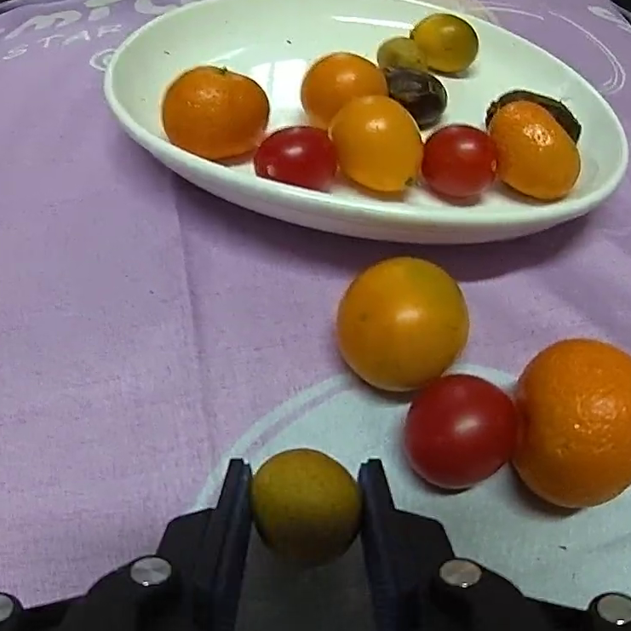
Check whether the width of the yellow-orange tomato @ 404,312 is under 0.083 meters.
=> Yep.
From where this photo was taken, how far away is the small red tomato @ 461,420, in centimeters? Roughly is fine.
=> About 12 centimeters.
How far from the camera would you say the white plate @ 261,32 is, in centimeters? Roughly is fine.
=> About 29 centimeters.
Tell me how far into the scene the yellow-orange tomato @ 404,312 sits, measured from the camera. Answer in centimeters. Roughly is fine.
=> About 13 centimeters.
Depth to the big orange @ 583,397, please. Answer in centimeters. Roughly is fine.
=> About 11 centimeters.
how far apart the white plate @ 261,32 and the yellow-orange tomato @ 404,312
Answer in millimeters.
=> About 247 millimeters.
